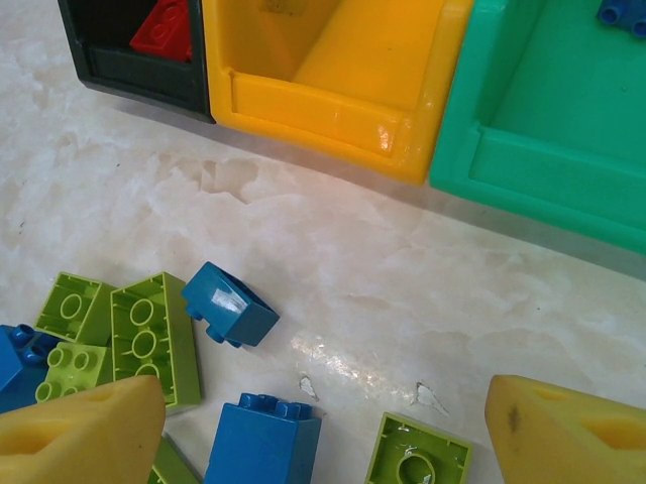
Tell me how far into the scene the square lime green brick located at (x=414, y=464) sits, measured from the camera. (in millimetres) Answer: ~139 millimetres
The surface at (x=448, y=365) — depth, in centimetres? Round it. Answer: ~17 centimetres
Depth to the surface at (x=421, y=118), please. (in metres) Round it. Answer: ~0.15 metres
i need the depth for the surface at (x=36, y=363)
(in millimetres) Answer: ~194 millimetres
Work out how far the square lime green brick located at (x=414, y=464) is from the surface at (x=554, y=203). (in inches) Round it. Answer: ~4 inches
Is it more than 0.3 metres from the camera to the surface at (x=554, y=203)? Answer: Nope
